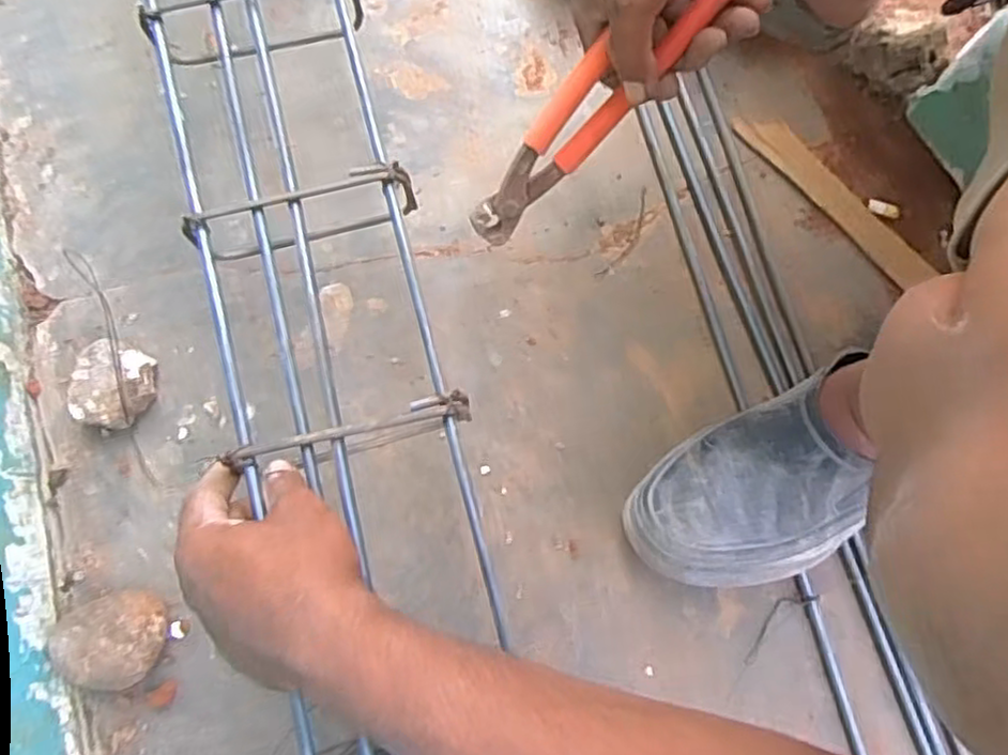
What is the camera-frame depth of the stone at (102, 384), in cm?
56.2
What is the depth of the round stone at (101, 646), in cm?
52.7
